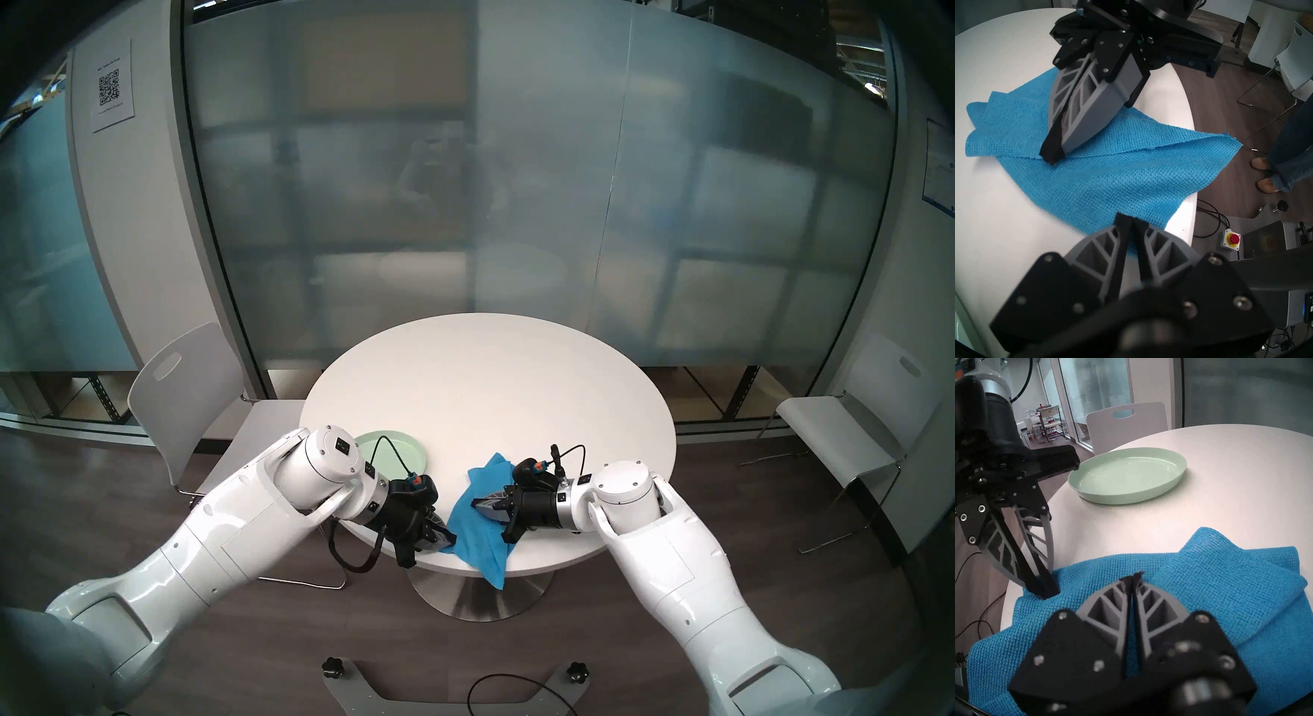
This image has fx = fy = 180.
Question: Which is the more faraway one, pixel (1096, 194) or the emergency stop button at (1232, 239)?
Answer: emergency stop button at (1232, 239)

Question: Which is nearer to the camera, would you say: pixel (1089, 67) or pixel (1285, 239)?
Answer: pixel (1089, 67)

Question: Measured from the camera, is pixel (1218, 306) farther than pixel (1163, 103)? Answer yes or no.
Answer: No

